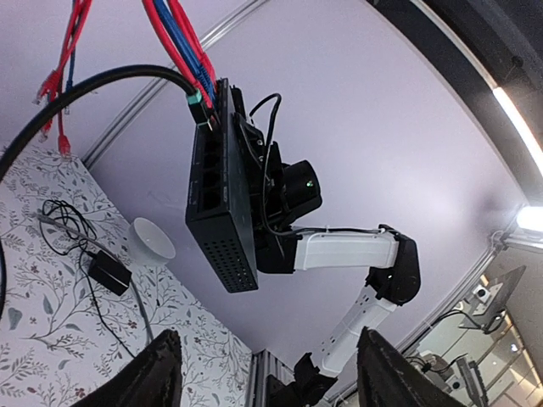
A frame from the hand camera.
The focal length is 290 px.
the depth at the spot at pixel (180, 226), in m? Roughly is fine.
It's roughly 0.74 metres from the lens.

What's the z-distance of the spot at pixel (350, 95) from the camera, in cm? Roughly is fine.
Its depth is about 73 centimetres.

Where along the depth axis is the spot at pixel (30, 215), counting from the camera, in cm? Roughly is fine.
36 centimetres, roughly.

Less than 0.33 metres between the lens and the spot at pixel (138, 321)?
No.

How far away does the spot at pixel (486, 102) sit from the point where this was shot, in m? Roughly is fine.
It's about 1.88 metres away.

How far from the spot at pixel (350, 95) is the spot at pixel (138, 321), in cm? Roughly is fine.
I get 73 centimetres.

